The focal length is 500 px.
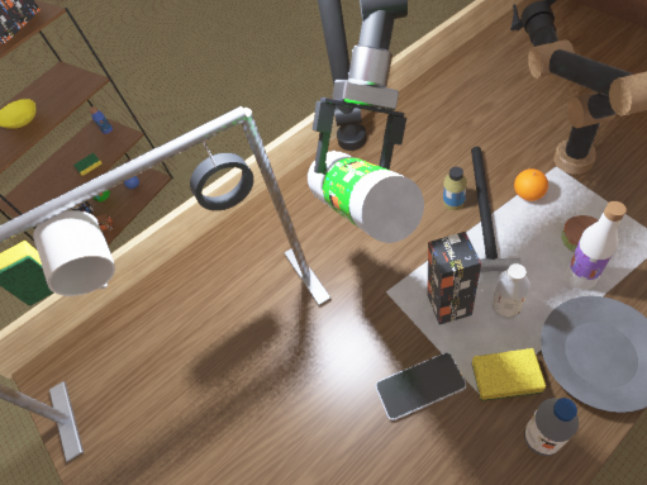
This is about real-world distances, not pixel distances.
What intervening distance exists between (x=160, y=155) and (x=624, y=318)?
0.866 meters

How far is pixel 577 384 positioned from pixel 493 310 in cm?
19.7

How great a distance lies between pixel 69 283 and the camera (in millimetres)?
693

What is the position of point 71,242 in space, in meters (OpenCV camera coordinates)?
(-0.318, -0.001, 0.648)

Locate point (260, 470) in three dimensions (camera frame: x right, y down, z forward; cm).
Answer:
(-11.0, 40.0, 90.0)

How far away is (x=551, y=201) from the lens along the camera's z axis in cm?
110.1

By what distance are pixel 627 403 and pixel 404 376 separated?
1.252ft

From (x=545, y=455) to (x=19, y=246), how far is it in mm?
871

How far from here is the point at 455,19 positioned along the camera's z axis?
4.479 ft

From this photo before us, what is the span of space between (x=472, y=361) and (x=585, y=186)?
20.23 inches

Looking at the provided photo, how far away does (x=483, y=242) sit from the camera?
1073mm

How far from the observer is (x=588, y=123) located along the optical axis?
39.57 inches

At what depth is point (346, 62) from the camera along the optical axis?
42.08 inches

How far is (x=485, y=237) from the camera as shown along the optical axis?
3.457 ft

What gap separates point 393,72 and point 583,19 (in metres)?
0.640

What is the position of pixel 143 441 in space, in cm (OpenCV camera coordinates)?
(-33.4, 37.0, 96.5)

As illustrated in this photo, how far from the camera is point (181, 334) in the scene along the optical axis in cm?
107.5

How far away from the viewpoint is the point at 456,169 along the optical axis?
3.483 ft
